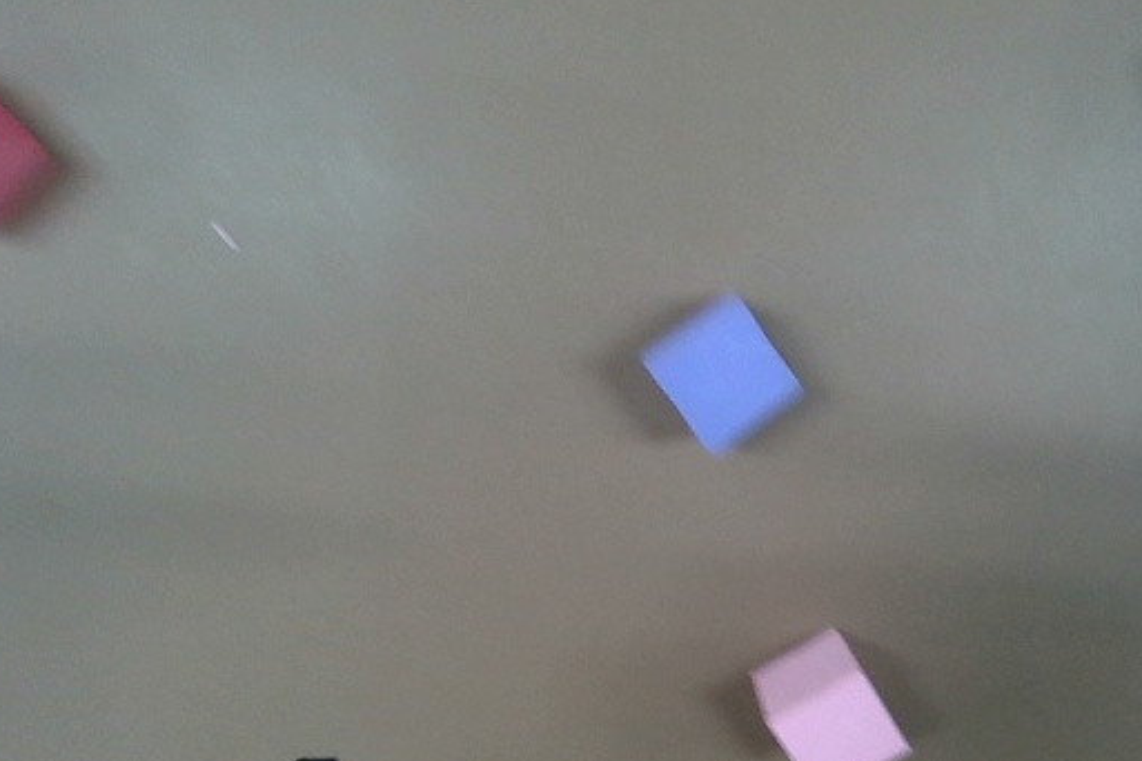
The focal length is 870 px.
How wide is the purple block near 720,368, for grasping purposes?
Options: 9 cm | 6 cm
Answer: 6 cm
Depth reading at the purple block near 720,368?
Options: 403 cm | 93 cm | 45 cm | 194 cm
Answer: 45 cm
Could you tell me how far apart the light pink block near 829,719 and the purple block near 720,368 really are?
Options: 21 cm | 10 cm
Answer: 21 cm
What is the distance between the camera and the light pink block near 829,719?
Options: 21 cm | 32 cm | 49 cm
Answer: 49 cm
